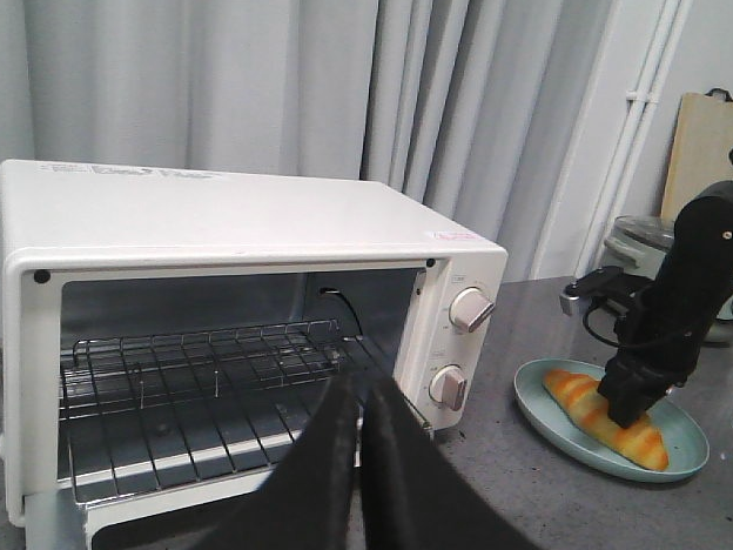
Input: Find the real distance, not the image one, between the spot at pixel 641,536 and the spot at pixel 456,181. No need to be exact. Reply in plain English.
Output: Going straight from the spot at pixel 641,536 to the spot at pixel 456,181 covers 20 inches.
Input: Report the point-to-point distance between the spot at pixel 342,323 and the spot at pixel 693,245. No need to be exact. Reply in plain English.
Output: A string stretched from the spot at pixel 342,323 to the spot at pixel 693,245 would measure 14 inches.
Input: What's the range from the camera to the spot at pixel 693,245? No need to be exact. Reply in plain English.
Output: The spot at pixel 693,245 is at a depth of 19 inches.
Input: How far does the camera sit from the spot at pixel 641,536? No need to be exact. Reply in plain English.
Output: In camera coordinates, the spot at pixel 641,536 has a depth of 20 inches.
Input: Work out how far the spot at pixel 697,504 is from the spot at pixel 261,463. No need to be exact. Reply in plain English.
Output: Straight-line distance, the spot at pixel 697,504 to the spot at pixel 261,463: 16 inches.
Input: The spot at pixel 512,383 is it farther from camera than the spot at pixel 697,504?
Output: Yep.
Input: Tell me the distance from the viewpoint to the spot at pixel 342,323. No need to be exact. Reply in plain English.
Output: From the look of it, the spot at pixel 342,323 is 25 inches from the camera.
